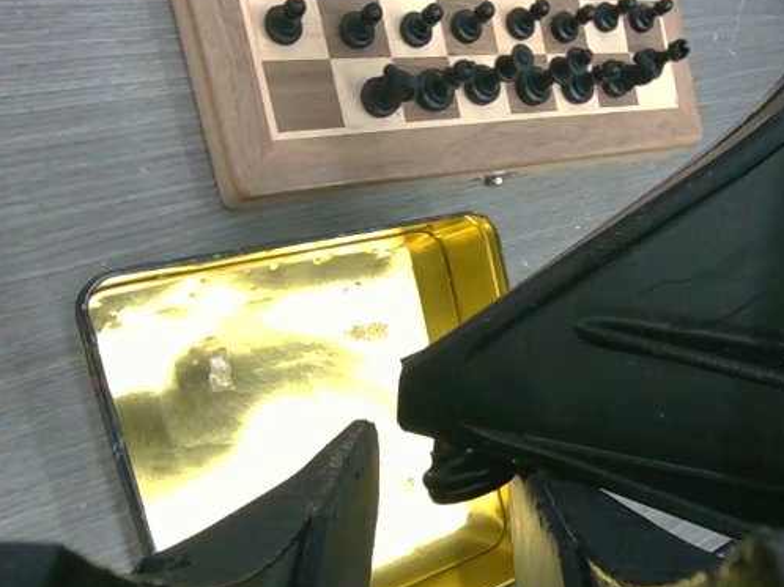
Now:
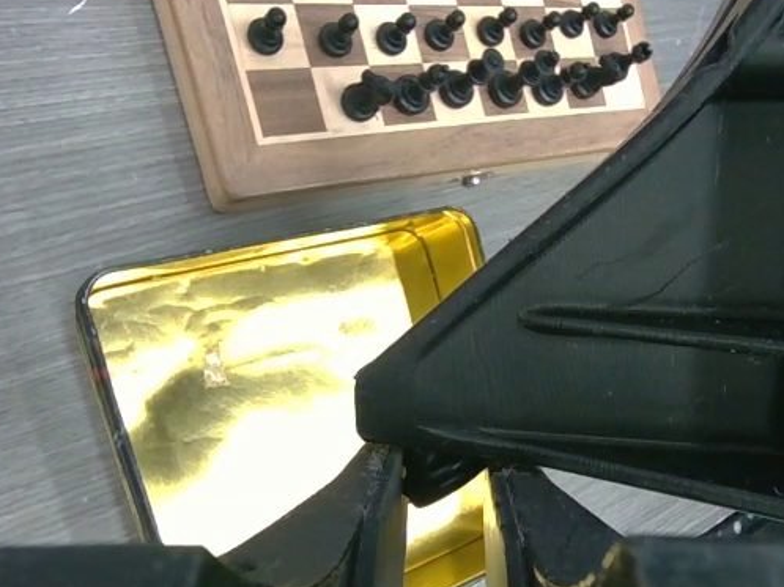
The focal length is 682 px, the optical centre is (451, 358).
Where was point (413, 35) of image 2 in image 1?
[439, 26]
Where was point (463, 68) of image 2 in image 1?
[491, 63]
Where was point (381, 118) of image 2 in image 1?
[402, 115]
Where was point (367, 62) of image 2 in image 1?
[390, 54]
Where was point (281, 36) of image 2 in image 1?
[299, 26]
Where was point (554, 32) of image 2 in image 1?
[588, 26]
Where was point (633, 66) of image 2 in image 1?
[669, 64]
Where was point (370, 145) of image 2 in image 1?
[390, 143]
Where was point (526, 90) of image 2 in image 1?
[556, 88]
